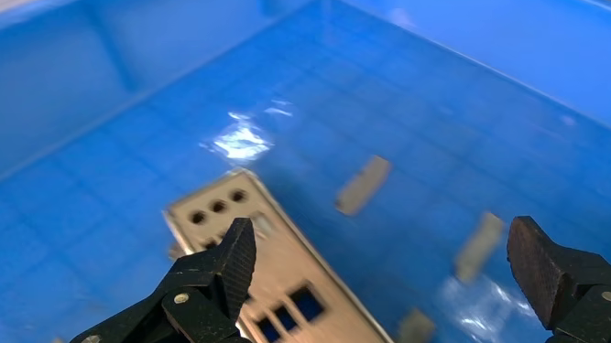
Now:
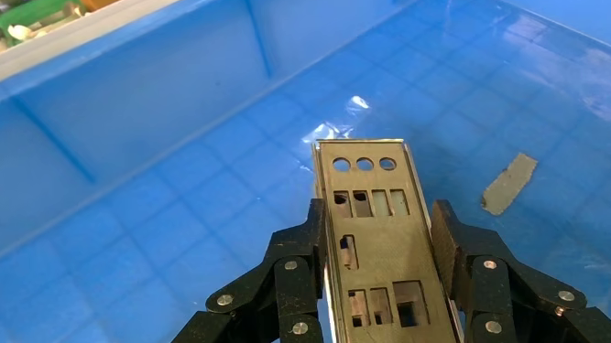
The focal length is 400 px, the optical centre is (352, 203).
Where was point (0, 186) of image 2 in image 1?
out of view
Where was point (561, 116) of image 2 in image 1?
[416, 120]
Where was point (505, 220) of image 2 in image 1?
[357, 220]
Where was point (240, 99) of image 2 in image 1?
[99, 112]
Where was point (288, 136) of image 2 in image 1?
[145, 151]
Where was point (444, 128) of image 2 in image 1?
[306, 135]
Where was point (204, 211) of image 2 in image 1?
[51, 228]
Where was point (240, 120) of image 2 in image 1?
[100, 133]
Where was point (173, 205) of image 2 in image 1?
[16, 224]
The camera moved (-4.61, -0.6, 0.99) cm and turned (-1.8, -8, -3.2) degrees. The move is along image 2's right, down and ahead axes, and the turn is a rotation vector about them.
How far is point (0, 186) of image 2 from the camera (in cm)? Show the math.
Same point in image 1: out of view, so can't triangulate
Depth by eye ≈ 18.5 cm
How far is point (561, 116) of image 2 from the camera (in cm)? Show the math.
Same point in image 1: (416, 120)
Lens distortion: small
With the camera's turn undone = (416, 120) rotated by (1.8, 8, 3.2) degrees = (481, 109)
Parallax in x = 481 − 561 = -80 px
Pixels from centre = 481 − 352 = 129 px
Depth = (focal length × move right − pixels from centre × move ahead) ÷ parallax = (400 × (-4.61) − 129 × 0.99) ÷ (-80) = (-1844 − 127.71) ÷ (-80) = -1971.71 ÷ (-80) = 24.6 cm
